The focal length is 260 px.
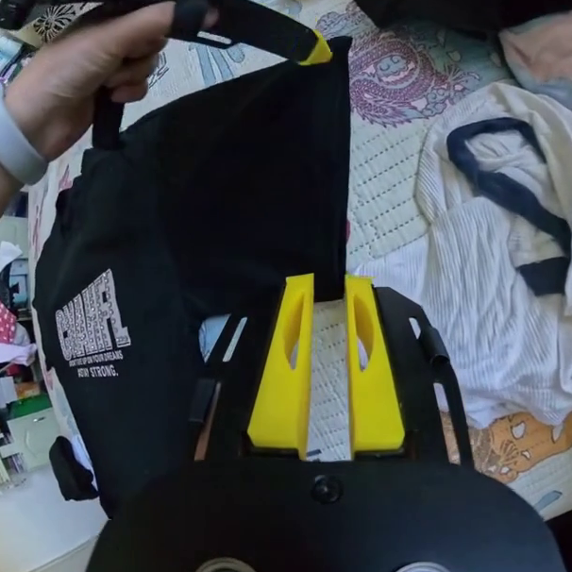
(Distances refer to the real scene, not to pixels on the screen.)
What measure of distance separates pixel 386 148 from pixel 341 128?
0.040 meters

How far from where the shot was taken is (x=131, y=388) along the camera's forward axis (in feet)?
1.066

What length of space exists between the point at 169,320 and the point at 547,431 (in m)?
0.355

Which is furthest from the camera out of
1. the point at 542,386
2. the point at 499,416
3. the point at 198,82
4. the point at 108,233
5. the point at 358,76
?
the point at 108,233

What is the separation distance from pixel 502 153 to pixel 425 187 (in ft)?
0.186

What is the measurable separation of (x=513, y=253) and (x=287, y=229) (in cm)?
15.5

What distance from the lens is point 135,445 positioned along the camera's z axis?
0.354 metres

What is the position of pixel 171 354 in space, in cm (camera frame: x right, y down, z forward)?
(-12.4, 7.1, 26.8)

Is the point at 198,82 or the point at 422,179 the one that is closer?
the point at 422,179

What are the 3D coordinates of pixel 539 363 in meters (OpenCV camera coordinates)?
(0.133, 0.043, 0.094)

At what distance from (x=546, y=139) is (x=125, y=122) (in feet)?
1.588

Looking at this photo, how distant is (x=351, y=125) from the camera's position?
0.580ft

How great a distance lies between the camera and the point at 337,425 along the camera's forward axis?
0.193 m

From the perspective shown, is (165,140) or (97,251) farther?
(97,251)

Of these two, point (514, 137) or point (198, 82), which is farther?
point (198, 82)

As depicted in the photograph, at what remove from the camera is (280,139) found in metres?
0.199

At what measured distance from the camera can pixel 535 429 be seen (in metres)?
0.121

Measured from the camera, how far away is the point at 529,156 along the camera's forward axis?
100mm

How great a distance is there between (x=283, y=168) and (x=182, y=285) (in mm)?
143

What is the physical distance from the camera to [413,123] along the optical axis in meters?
0.157

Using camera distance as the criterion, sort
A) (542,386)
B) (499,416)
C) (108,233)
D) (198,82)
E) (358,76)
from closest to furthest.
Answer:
1. (542,386)
2. (499,416)
3. (358,76)
4. (198,82)
5. (108,233)

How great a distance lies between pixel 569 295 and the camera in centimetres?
8.2

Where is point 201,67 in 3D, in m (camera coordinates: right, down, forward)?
(-0.112, -0.255, 0.248)
